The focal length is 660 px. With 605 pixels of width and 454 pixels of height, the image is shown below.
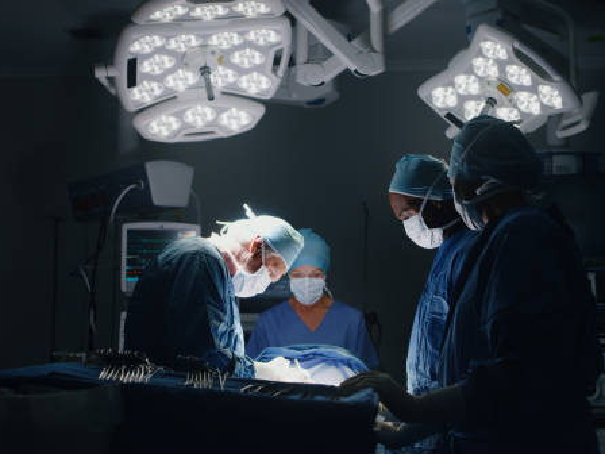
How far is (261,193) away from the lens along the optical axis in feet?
14.0

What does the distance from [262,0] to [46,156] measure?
9.65 ft

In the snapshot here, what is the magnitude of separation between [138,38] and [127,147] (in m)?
2.41

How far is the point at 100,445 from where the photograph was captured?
1062mm

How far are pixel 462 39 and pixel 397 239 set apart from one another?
1.26 meters

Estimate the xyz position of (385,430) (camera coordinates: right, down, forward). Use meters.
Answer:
(0.16, 0.40, 1.32)

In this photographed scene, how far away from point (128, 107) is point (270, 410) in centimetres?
144

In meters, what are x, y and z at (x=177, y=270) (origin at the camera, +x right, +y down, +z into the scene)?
(-0.38, 0.13, 2.02)

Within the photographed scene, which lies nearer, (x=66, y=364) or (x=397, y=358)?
(x=66, y=364)

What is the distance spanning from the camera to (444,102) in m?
2.49

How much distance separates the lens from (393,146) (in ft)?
14.0

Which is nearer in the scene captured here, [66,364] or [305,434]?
[305,434]

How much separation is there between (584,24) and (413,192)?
201cm

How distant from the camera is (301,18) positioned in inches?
78.8

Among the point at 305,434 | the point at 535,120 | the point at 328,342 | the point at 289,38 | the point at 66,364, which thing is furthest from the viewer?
the point at 328,342

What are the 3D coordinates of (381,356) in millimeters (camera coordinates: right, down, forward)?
(489, 801, 4137)

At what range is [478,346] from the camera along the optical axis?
4.61 ft

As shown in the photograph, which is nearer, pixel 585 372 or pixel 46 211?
pixel 585 372

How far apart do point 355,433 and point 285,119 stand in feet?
11.3

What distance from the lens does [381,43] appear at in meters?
2.14

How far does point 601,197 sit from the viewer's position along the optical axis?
131 inches

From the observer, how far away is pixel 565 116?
274 centimetres

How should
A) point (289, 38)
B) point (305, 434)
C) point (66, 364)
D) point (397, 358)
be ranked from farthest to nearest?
point (397, 358)
point (289, 38)
point (66, 364)
point (305, 434)
